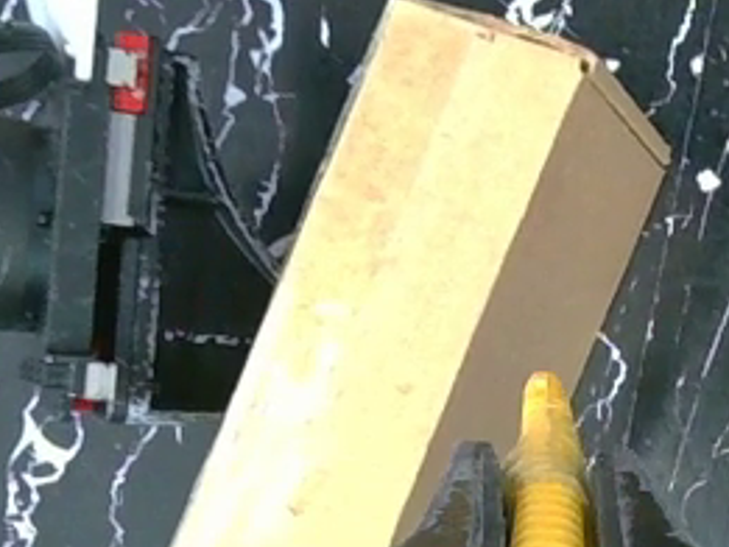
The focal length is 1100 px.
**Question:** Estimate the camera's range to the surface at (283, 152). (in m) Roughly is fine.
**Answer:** 0.38

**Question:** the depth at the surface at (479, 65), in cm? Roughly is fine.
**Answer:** 25

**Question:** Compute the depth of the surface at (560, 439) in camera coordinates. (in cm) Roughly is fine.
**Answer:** 15

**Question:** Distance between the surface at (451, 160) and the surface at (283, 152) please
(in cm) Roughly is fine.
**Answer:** 14

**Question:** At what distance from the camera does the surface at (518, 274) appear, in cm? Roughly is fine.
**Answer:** 26

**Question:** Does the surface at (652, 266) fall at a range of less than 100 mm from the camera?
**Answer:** No.

